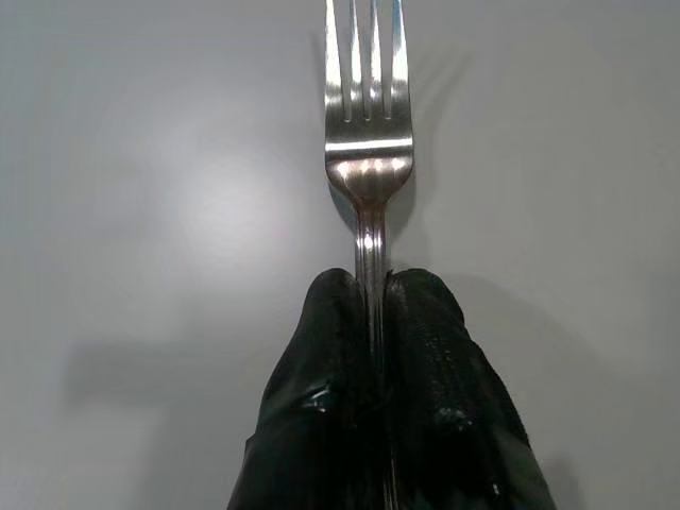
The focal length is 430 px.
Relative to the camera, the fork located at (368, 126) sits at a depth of 113 mm.
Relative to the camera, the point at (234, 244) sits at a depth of 120 mm.
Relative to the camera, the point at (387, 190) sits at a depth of 110 mm.
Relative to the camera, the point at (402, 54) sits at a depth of 115 mm.
